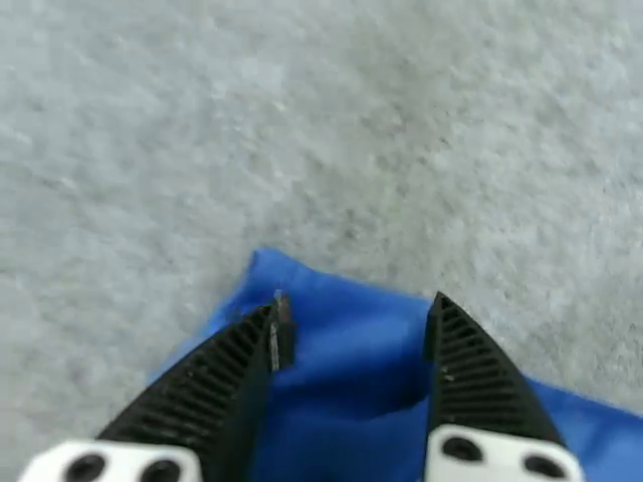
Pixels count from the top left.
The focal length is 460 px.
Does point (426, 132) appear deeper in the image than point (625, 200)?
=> No.
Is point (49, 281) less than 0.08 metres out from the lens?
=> No.
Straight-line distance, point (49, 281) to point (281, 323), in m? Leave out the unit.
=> 0.063
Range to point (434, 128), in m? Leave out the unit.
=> 0.160
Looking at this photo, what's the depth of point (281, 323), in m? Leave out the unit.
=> 0.119
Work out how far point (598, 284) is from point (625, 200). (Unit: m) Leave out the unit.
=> 0.039
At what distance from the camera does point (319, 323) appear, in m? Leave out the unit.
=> 0.133
